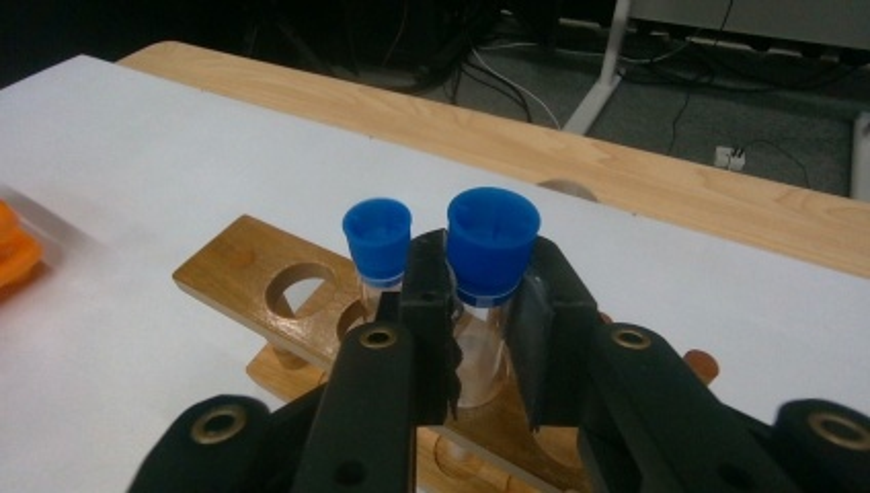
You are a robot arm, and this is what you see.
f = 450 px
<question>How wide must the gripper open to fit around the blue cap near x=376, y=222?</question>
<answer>1.2 centimetres</answer>
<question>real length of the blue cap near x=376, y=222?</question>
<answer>1.9 centimetres</answer>
